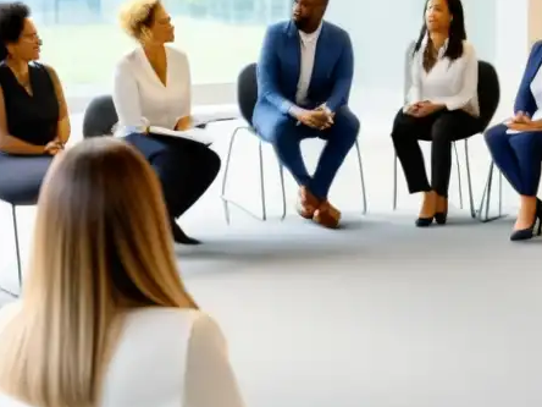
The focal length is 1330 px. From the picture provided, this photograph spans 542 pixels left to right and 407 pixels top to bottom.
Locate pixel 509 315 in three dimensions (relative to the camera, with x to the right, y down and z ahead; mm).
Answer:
(1020, 482, 5683)

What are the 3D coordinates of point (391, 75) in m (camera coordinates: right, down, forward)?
(1.03, -1.10, 11.43)

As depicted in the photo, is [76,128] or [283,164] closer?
[283,164]

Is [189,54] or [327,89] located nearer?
[327,89]

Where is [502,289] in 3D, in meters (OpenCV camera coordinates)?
(1.07, 0.40, 6.13)

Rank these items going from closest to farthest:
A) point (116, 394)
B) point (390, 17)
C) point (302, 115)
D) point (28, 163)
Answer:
point (116, 394) → point (28, 163) → point (302, 115) → point (390, 17)

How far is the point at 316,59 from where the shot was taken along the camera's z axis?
25.4 feet

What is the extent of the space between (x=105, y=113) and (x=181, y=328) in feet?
16.1

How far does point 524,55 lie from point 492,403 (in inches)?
243

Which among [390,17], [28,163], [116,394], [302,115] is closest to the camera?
[116,394]

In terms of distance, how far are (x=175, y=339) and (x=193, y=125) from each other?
512 cm

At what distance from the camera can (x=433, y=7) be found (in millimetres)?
7570

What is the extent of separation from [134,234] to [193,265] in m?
4.52

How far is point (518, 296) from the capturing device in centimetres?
599

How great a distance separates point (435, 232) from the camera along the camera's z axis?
24.1 ft

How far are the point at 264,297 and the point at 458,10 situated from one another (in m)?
2.43

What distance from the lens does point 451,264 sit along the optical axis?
6618 millimetres

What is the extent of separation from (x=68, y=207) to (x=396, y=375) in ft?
9.50

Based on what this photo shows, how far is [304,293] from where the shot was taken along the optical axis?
6.12 meters

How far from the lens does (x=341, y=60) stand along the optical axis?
7.77 metres

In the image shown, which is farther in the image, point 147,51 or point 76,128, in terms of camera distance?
point 76,128

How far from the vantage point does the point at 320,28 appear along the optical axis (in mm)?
7772

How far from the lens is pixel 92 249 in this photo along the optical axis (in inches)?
86.7
